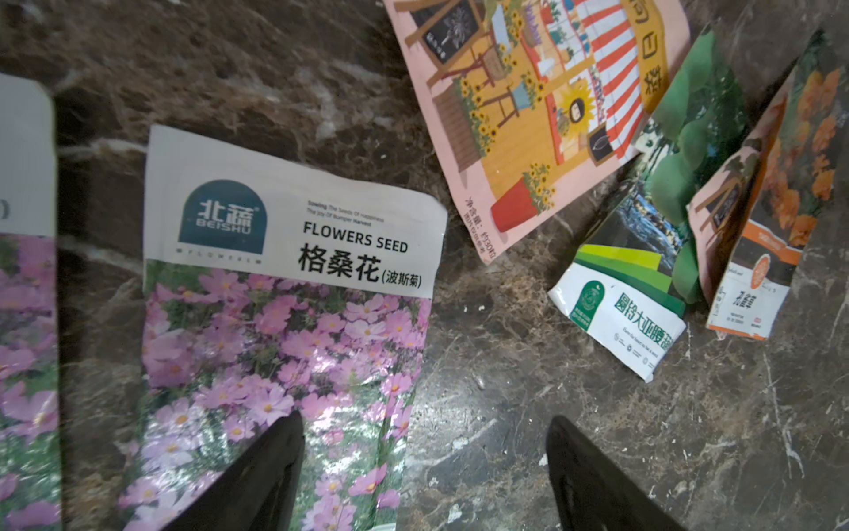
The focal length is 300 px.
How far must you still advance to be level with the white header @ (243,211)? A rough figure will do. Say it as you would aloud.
Forty-one millimetres
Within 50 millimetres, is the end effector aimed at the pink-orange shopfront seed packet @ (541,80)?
Nope
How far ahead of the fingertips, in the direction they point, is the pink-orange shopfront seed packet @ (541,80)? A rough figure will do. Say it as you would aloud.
One hundred two millimetres
